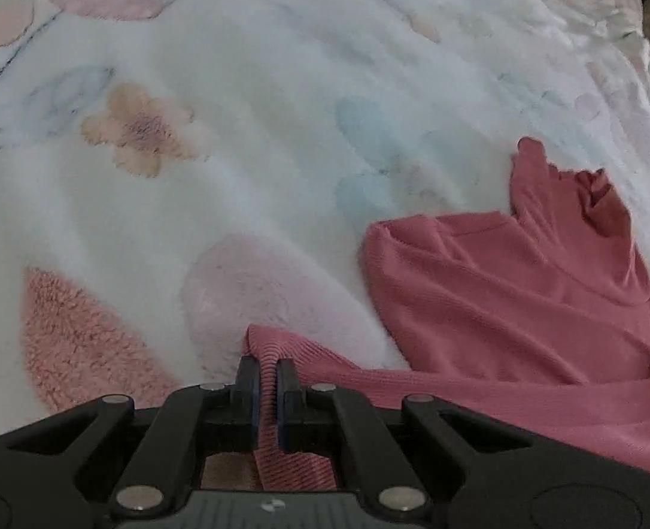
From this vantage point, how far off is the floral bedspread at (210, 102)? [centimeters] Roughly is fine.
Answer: Approximately 25 cm.
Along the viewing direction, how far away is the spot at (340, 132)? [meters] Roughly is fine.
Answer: Depth: 0.28 m.
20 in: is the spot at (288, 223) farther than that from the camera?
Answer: No
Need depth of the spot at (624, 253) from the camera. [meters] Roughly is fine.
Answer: Close to 0.32 m.
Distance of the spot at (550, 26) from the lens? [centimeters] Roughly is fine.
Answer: It's roughly 67 cm from the lens.
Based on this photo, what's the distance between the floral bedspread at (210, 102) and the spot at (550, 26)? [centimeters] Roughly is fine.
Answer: Straight line: 74 cm.
